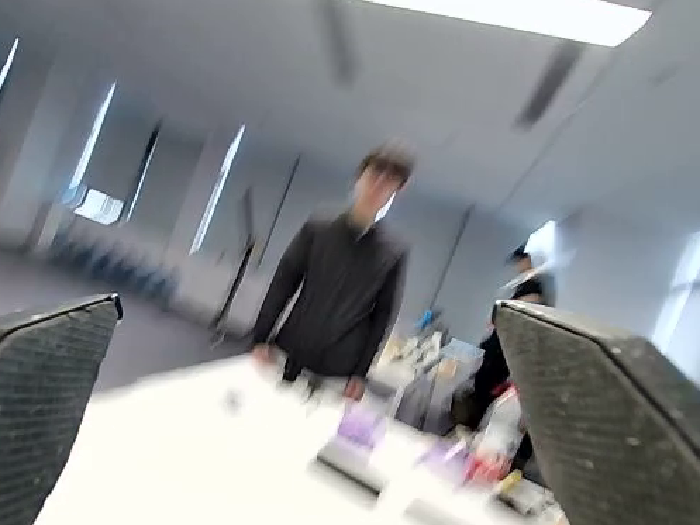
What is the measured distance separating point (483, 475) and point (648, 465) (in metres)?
1.206

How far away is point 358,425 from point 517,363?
106.1cm

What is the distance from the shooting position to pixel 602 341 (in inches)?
2.63

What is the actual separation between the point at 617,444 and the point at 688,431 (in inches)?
0.40

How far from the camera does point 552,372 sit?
7.7 cm

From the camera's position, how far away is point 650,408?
0.056 meters

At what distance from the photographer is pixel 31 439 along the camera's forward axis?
0.065 m

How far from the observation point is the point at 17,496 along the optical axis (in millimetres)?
60

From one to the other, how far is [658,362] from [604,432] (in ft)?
0.041

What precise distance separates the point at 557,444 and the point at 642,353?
0.072 ft

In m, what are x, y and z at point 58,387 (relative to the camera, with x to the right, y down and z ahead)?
(-0.053, 0.023, 0.073)

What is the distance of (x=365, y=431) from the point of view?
1082 millimetres

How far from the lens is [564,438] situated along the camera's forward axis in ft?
0.238

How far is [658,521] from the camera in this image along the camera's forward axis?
52 millimetres

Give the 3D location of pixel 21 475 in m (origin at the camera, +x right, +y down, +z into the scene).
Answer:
(-0.052, 0.033, 0.062)

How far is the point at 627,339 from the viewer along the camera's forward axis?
6.6cm

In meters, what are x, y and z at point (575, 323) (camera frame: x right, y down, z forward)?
(0.038, 0.010, 0.075)
